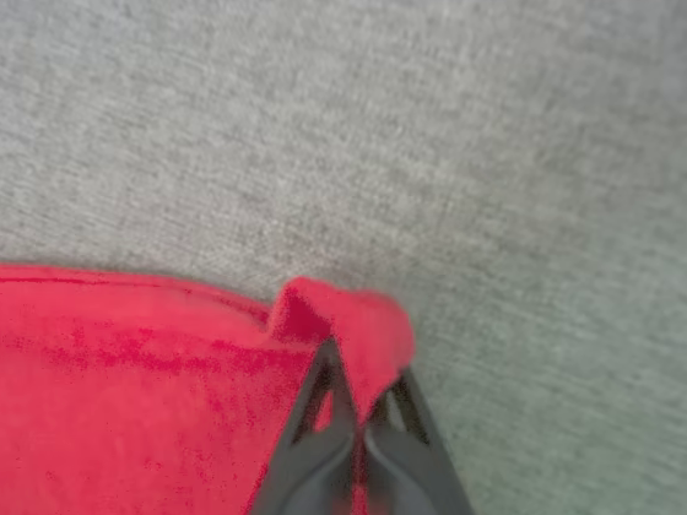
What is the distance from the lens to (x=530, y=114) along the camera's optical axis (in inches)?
3.90

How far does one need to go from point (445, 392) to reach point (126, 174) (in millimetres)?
70

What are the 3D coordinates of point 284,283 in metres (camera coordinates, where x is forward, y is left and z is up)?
(0.107, 0.010, -0.005)

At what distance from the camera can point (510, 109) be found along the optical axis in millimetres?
100

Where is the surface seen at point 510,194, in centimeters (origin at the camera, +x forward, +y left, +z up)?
(9.9, -2.7, 1.0)

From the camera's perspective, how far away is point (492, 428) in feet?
0.329

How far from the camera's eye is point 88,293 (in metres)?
0.112

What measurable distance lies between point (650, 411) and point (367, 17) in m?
0.080

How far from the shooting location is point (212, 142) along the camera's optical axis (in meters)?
0.109

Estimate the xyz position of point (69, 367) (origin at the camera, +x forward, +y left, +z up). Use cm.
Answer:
(11.4, 5.2, -2.1)

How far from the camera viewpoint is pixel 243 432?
0.106 m

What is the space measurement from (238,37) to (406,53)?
0.097 feet

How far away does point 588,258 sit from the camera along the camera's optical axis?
0.097m

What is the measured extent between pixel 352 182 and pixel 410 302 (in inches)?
0.89

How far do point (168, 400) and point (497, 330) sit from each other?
6.0 centimetres

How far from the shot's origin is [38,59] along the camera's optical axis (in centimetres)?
11.6

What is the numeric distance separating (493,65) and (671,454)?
0.229 feet

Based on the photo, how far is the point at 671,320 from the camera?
0.311 feet
